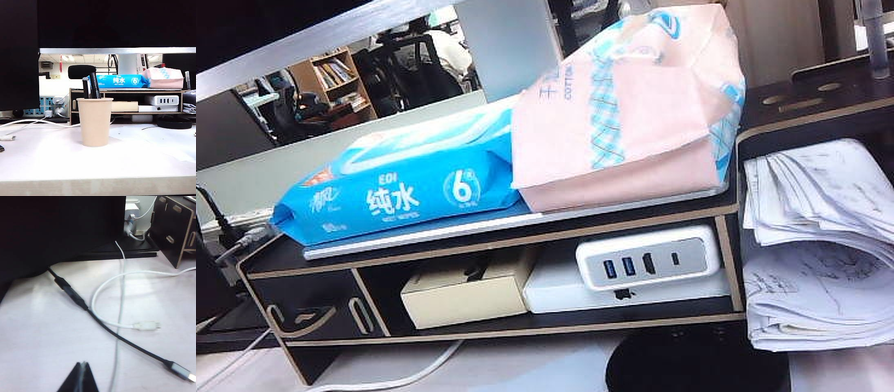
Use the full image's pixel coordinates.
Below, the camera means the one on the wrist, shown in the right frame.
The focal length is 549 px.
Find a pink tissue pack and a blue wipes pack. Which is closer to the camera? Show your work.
Pink tissue pack: pixel (628, 105), depth ≈ 28.4 cm
Blue wipes pack: pixel (392, 190), depth ≈ 35.6 cm
Comparison: 28.4 < 35.6
Closer to the camera: pink tissue pack
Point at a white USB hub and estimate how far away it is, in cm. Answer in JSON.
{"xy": [646, 262], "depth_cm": 31.1}
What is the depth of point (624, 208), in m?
0.301
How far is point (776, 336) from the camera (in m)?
0.266
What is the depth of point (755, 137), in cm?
36.1
